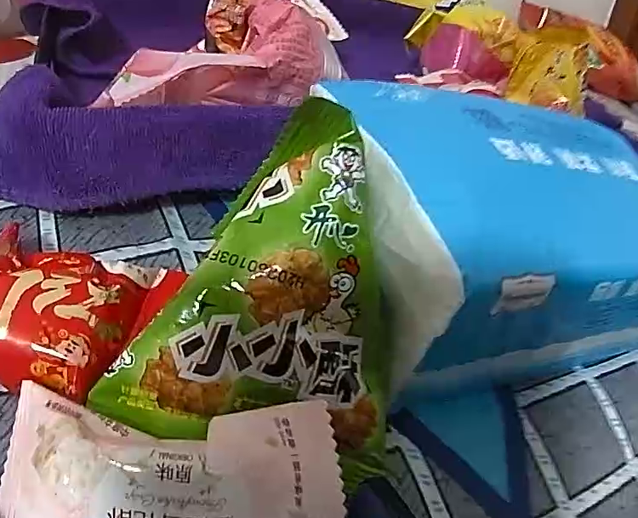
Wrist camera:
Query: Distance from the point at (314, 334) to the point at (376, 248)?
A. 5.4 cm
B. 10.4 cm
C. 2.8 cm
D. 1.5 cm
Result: C
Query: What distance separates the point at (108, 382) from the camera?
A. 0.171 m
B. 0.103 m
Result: B
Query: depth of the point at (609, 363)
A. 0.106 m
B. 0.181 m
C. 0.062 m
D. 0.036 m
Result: B
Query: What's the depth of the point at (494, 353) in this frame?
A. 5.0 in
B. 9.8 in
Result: A
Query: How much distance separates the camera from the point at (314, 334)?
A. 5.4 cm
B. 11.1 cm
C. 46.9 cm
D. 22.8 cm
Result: B
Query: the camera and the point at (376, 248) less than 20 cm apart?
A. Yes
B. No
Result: A
